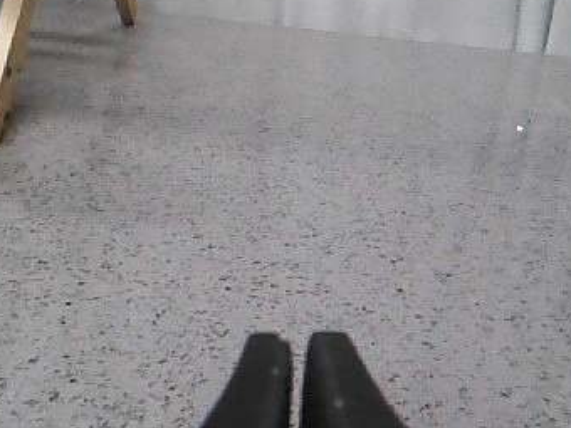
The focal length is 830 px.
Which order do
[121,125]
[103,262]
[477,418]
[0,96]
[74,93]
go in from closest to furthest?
[477,418] → [103,262] → [0,96] → [121,125] → [74,93]

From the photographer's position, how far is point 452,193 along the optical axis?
0.406m

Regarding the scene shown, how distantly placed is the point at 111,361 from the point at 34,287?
0.054m

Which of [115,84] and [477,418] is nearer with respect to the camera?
[477,418]

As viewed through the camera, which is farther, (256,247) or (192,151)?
(192,151)

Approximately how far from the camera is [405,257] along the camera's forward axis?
0.346 m

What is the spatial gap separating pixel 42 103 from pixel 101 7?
0.244m

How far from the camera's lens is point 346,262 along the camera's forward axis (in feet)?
1.109

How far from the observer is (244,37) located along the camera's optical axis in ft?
2.118

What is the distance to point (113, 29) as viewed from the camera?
0.639 metres

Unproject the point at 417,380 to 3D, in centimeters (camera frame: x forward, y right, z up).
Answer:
(27.2, 4.3, -5.3)

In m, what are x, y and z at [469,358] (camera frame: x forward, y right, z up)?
(0.285, 0.062, -0.049)

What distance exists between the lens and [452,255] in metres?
0.348

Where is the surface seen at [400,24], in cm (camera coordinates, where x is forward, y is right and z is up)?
(68.5, 9.7, 16.0)

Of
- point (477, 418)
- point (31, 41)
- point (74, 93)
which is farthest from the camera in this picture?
point (31, 41)

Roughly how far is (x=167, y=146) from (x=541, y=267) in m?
0.199

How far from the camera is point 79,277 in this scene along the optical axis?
1.030 feet

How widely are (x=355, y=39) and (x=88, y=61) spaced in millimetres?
227

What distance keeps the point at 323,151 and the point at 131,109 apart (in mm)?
118

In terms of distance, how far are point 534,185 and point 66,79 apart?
0.955 feet

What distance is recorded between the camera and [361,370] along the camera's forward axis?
0.104m

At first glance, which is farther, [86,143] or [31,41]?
[31,41]

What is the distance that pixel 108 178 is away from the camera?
15.48 inches
